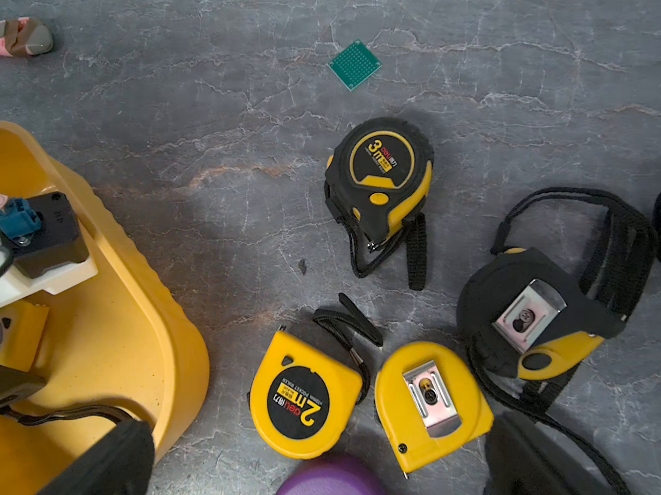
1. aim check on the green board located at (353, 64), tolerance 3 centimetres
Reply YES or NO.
NO
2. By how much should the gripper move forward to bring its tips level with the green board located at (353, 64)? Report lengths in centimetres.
24.0 centimetres
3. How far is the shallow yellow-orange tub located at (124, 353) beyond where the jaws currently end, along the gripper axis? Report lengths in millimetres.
133 millimetres
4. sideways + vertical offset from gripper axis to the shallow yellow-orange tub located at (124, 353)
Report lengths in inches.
left: 5.5 inches, down: 3.7 inches
